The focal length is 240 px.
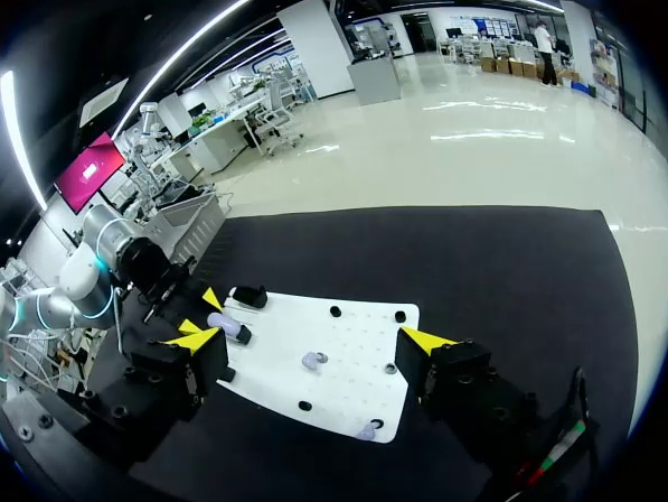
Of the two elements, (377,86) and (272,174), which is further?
(377,86)

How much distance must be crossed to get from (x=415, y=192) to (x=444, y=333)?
1.428 m

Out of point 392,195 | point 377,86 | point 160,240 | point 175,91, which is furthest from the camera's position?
point 175,91

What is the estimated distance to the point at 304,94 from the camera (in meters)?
4.264

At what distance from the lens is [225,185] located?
2.828 m

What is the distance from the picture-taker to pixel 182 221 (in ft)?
2.084

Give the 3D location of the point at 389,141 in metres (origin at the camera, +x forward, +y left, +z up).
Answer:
(2.110, -0.561, 1.067)

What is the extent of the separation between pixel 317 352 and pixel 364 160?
1997mm

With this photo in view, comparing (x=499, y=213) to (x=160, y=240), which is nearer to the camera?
(x=499, y=213)

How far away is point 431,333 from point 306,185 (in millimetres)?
1981

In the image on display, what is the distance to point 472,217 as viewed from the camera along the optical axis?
31.7 centimetres

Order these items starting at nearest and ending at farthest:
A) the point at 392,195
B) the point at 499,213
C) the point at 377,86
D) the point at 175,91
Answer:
the point at 499,213, the point at 392,195, the point at 377,86, the point at 175,91

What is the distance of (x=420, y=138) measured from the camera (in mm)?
1976

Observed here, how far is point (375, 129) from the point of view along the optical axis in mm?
2422

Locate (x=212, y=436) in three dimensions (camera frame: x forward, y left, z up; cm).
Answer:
(21.1, 15.7, -25.0)

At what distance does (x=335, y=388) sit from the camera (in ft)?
0.744

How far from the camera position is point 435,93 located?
278.4 cm

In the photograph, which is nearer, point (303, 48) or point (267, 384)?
point (267, 384)

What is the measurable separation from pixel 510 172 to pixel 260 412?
1.891m

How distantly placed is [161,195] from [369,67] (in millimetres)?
3352

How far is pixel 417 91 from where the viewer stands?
304.7 centimetres

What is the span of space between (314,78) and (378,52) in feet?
4.823

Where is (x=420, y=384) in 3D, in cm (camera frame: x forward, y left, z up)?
(8.3, -3.7, -5.6)
